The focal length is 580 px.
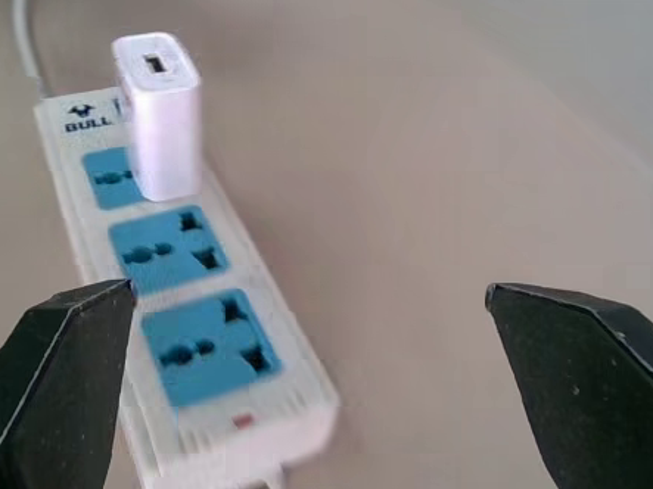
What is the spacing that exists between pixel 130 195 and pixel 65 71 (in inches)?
6.09

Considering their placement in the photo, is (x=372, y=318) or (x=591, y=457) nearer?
(x=591, y=457)

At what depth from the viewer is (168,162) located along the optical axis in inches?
8.02

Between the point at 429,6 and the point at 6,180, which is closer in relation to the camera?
the point at 6,180

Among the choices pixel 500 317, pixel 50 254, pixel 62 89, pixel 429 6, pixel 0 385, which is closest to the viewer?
pixel 0 385

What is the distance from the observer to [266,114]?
0.324 m

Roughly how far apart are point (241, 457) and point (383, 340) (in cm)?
8.4

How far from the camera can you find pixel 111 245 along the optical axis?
19.6 cm

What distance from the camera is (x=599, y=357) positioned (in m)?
0.077

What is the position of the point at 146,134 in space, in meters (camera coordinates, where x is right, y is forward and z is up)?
(-0.061, 0.193, 0.038)

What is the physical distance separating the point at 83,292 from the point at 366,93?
0.288 m

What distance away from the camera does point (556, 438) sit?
0.087m

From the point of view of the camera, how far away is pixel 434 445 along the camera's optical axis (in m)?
0.209

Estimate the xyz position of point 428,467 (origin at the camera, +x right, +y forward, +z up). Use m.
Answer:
(0.034, 0.203, -0.076)

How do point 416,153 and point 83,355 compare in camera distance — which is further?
point 416,153

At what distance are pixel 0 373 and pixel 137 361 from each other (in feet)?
0.361

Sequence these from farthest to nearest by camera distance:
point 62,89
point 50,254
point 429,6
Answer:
point 429,6, point 62,89, point 50,254

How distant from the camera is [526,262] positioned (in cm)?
27.9

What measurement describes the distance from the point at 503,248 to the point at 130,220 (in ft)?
0.564

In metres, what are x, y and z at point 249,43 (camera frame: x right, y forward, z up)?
(-0.050, 0.373, 0.131)

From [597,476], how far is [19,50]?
360 millimetres

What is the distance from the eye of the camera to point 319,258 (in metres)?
0.257

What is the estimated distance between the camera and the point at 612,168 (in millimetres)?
341
